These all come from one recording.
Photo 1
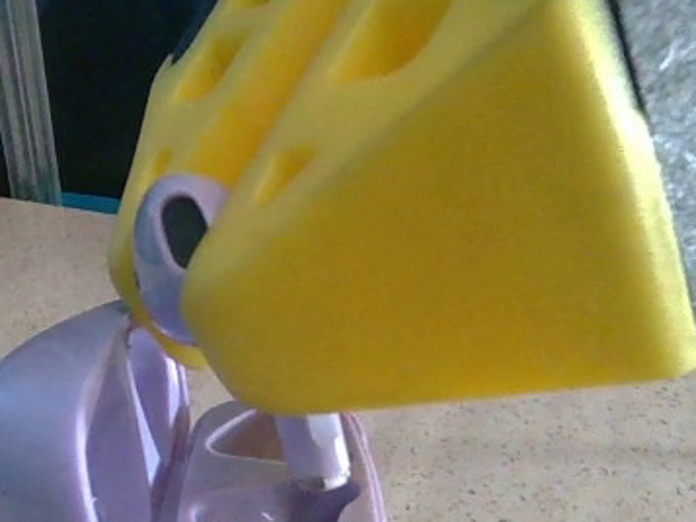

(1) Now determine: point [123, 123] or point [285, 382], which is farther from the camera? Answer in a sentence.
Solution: Given point [123, 123] and point [285, 382], the farther one from the lens is point [123, 123].
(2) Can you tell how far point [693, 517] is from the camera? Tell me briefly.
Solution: Point [693, 517] appears at a camera distance of 14.2in.
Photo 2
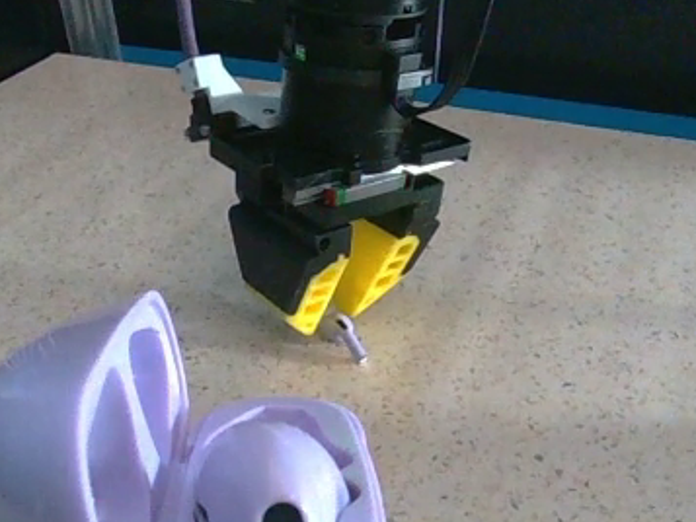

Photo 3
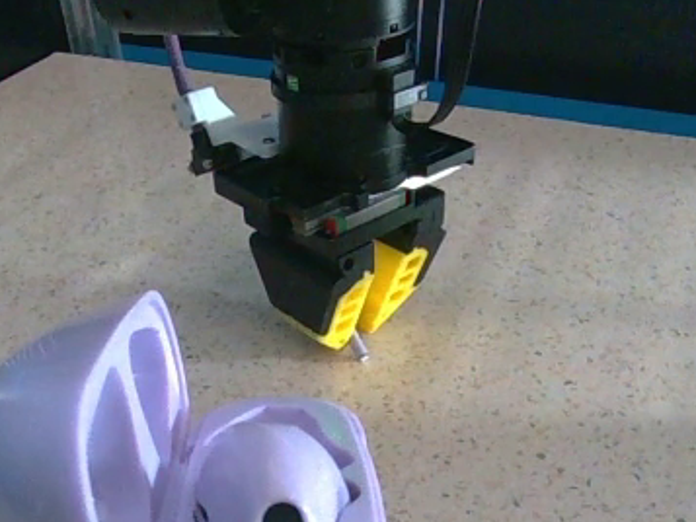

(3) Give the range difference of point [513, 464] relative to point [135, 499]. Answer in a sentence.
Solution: How much farther point [513, 464] is than point [135, 499] from the camera: 10.1in.
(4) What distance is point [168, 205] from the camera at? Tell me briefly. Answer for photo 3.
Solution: The camera sees point [168, 205] at a depth of 19.9in.
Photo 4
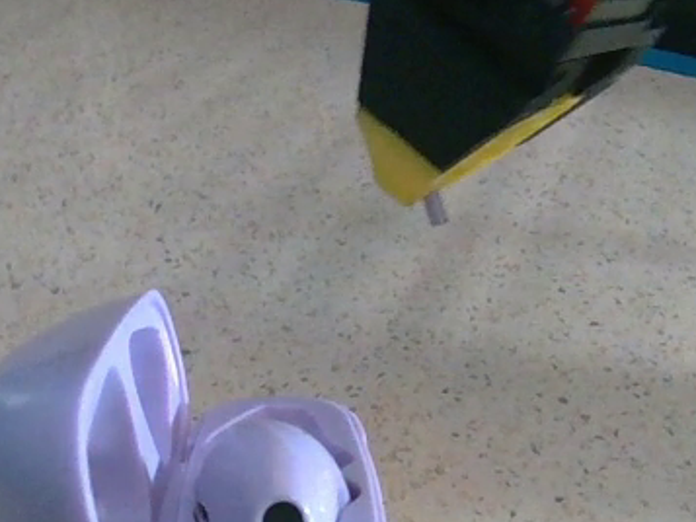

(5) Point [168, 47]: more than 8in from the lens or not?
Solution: yes
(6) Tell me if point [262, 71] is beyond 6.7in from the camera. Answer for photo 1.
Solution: no
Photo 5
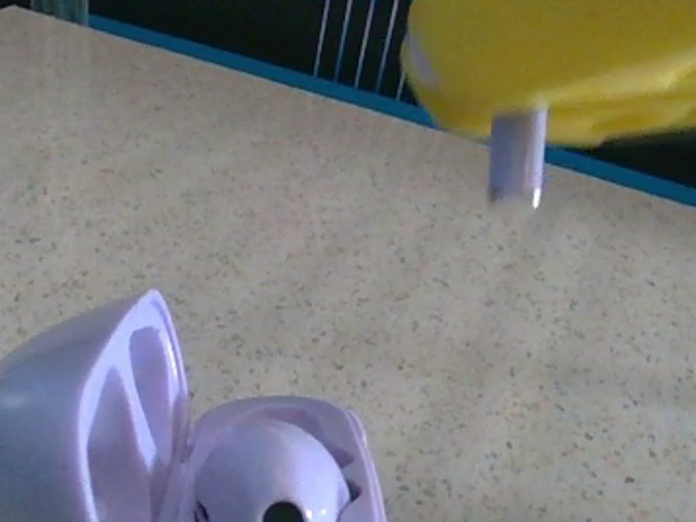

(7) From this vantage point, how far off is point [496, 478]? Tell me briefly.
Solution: The z-distance from the camera to point [496, 478] is 10.5in.
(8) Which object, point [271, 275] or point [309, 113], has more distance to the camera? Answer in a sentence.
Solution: Of point [271, 275] and point [309, 113], the one farther from the camera is point [309, 113].
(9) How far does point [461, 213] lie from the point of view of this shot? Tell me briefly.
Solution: Point [461, 213] is at a depth of 17.6in.
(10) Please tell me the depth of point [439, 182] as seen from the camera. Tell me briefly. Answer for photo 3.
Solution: Point [439, 182] has a depth from the camera of 20.7in.
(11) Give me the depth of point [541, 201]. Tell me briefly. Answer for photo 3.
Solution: The range from the camera to point [541, 201] is 19.9in.
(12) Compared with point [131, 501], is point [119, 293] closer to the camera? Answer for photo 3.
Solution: no
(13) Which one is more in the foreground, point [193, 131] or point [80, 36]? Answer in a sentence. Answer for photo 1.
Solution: Of point [80, 36] and point [193, 131], the one nearer the lens is point [193, 131].
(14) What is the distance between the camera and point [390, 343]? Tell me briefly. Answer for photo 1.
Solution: Point [390, 343] is at a depth of 2.4in.
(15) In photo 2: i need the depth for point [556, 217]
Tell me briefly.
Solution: By my estimate, point [556, 217] is 19.3in from the camera.
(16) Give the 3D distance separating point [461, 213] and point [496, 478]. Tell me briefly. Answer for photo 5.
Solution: Straight-line distance, point [461, 213] to point [496, 478]: 8.2in.
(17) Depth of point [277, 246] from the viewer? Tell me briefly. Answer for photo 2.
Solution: The distance between the lens and point [277, 246] is 13.2in.
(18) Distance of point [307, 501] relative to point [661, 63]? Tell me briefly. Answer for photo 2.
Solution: Measured in 3D, the distance from point [661, 63] to point [307, 501] is 24.8in.
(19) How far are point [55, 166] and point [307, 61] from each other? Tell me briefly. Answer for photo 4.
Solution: The Euclidean distance from point [55, 166] to point [307, 61] measures 7.7in.
